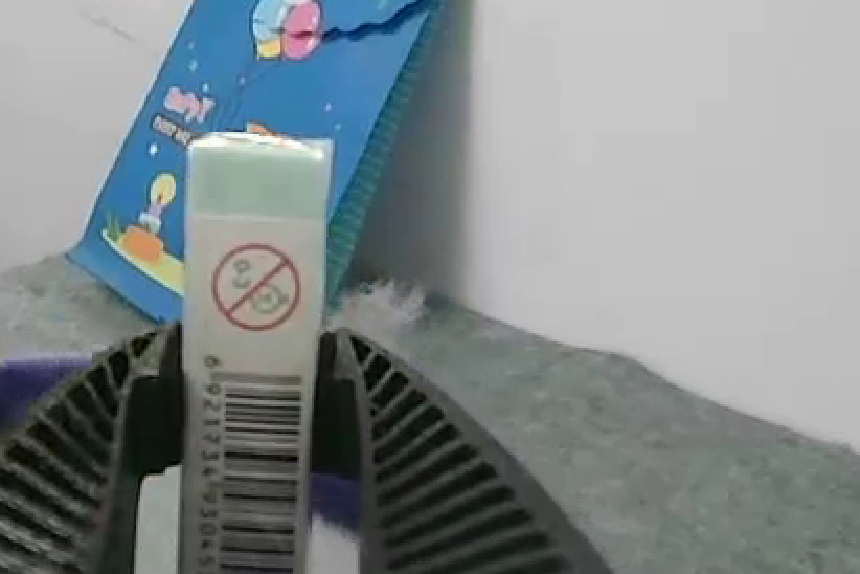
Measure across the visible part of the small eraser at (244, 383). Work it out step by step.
Real size ≈ 1.6 cm
Opposite edges: (184, 380), (312, 387)
Apparent size = √((312 - 184)² + (387 - 380)²) = 128 px
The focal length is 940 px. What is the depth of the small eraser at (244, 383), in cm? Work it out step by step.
Distance from the camera = focal length · real size / apparent size = 940 · 1.6 / 128 = 11.8 cm
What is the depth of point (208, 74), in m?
0.59
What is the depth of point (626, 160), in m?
0.47
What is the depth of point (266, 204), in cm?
11.0
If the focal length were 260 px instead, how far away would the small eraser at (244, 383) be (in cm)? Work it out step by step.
Distance from the camera = focal length · real size / apparent size = 260 · 1.6 / 128 = 3.2 cm
